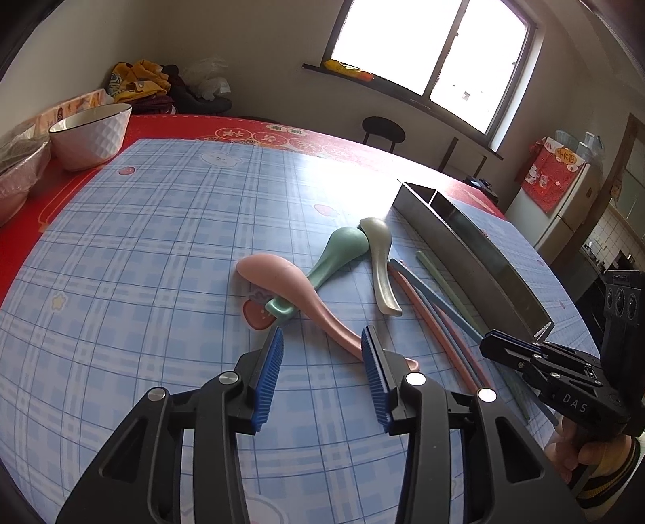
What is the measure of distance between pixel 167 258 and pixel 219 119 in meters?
0.47

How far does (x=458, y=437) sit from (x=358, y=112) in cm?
140.5

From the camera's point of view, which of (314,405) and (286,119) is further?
(286,119)

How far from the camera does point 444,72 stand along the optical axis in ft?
3.66

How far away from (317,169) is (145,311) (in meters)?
0.32

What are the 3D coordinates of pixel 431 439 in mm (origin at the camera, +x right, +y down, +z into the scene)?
(29, 47, 49)

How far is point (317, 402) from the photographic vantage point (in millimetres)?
127

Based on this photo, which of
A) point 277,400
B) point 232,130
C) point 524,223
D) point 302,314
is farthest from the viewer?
point 524,223

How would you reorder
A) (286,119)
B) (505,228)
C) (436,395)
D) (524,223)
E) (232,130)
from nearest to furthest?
(436,395)
(232,130)
(505,228)
(286,119)
(524,223)

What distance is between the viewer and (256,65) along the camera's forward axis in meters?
0.90

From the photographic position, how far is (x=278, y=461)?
95mm

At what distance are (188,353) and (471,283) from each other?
0.27 metres

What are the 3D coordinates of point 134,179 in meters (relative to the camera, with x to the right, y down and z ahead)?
(-0.227, -0.101, 0.225)

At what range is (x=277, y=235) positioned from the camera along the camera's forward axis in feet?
0.74

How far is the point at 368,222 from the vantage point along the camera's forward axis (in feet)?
0.86

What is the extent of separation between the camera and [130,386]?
9.4 centimetres

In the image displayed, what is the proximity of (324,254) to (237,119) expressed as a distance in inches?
19.13

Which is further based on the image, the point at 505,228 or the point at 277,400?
the point at 505,228

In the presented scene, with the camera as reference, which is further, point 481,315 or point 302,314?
point 481,315

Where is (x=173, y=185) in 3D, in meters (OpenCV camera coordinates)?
(-0.169, -0.088, 0.236)

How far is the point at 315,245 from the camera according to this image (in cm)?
23.1

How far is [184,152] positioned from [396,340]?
1.205 ft

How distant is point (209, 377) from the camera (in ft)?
0.38
